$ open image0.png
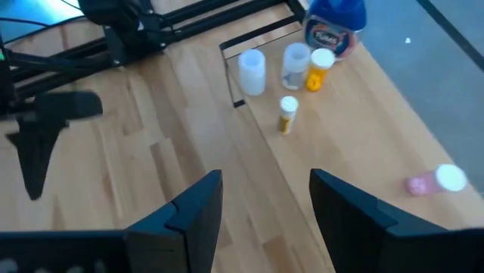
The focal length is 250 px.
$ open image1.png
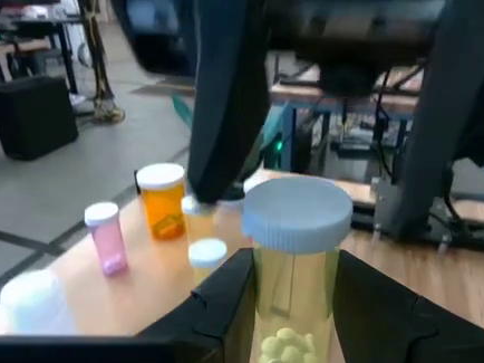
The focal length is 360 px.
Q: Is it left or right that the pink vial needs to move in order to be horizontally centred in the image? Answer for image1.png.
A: Right
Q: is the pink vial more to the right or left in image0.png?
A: Right
